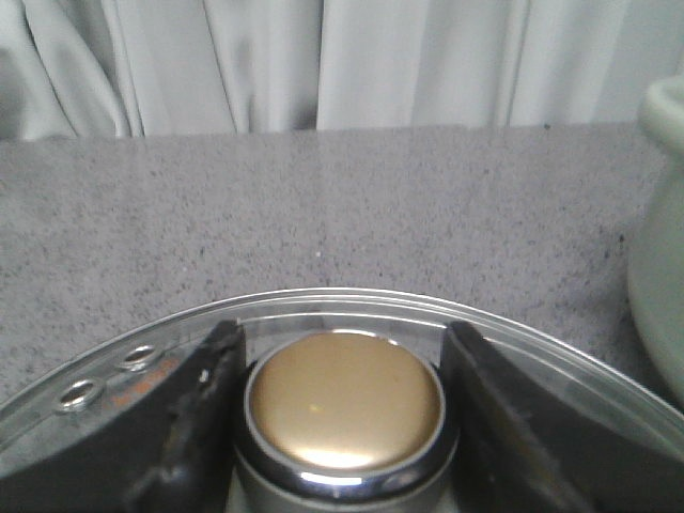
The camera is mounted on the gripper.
Operator: Give me the range from the camera to the spot at (94, 483). Reply in plain English.
Robot: From the lens, the spot at (94, 483) is about 6.1 centimeters away.
Operator: What's the depth to the spot at (219, 142)? Reply in plain English.
Robot: The estimated depth of the spot at (219, 142) from the camera is 45.1 centimeters.
Operator: So how far away from us is the spot at (251, 62) in this picture? Reply in plain English.
Robot: Measured from the camera, the spot at (251, 62) is 45.7 centimeters away.
Operator: How far away does the spot at (330, 61) sit from the point where this was shot? Reply in plain English.
Robot: In camera coordinates, the spot at (330, 61) has a depth of 45.0 centimeters.
Operator: The spot at (52, 227) from the spot at (330, 61), distance? Reply in plain English.
Robot: Measured point to point, the spot at (52, 227) and the spot at (330, 61) are 25.3 centimeters apart.
Operator: Of the spot at (15, 32) and the spot at (52, 227), is the latter farther from the camera? Reply YES or NO.
Robot: NO.
